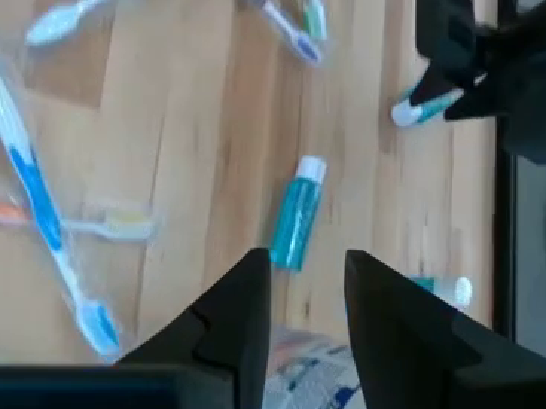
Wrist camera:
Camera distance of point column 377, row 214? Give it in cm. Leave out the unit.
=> 45.8
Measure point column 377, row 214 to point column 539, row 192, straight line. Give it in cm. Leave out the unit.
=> 271.6
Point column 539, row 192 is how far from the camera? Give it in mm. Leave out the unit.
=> 2774
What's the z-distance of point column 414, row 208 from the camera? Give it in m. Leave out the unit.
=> 0.496
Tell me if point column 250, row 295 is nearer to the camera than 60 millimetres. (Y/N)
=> N
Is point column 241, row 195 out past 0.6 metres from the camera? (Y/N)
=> N
